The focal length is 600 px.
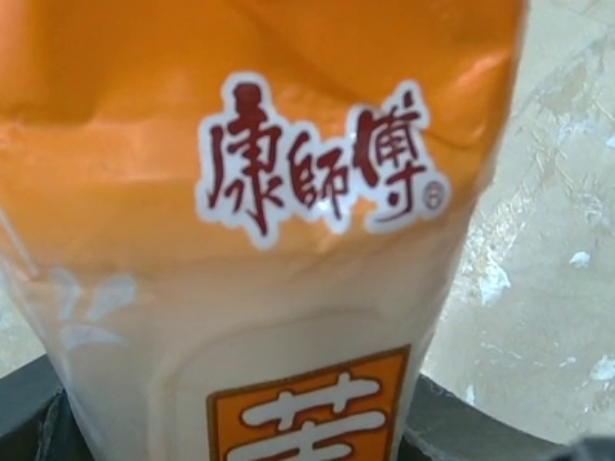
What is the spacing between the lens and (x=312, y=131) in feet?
0.168

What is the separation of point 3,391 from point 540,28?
1.336 feet

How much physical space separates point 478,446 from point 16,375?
0.070m

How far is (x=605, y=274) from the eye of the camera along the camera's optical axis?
0.330 m

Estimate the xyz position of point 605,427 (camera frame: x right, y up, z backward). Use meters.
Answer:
(0.143, -0.095, -0.300)

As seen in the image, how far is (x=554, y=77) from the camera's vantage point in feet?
1.265

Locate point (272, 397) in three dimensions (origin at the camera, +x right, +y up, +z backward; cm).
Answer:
(-0.4, -1.7, -6.2)

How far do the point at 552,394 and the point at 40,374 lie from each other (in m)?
0.280

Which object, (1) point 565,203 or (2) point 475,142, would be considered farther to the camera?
(1) point 565,203

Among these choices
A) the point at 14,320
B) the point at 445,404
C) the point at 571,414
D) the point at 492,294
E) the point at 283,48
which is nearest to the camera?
the point at 283,48

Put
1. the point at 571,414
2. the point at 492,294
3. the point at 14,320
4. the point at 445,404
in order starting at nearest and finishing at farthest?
1. the point at 445,404
2. the point at 571,414
3. the point at 492,294
4. the point at 14,320

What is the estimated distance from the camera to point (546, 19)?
15.96 inches

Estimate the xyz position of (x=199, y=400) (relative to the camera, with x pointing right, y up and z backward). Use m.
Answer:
(-0.011, -0.017, -0.061)

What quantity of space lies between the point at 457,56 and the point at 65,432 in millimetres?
69

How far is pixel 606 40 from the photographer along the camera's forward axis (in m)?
0.387

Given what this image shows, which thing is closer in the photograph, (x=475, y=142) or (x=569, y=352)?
(x=475, y=142)

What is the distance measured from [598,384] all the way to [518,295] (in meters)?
0.058

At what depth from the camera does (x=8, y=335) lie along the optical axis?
408 mm

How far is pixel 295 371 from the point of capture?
0.061m

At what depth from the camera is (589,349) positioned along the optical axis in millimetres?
316

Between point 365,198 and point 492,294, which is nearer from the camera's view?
point 365,198

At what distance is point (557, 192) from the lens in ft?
1.162
